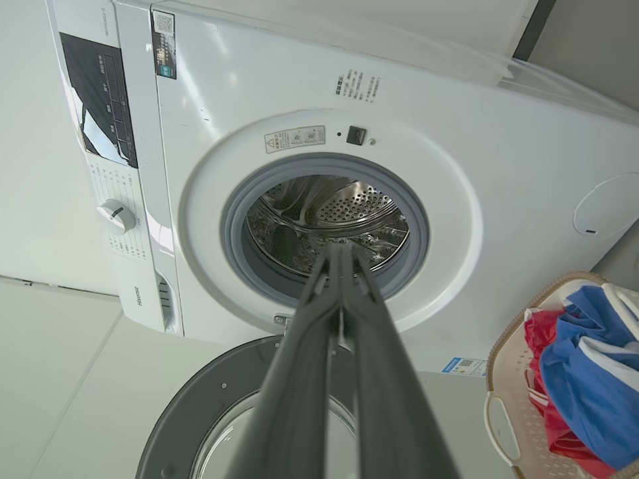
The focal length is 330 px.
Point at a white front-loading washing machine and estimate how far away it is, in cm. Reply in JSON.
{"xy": [305, 134], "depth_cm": 42.6}
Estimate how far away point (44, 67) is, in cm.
93.4
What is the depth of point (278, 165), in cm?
45.7
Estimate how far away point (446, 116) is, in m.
0.391
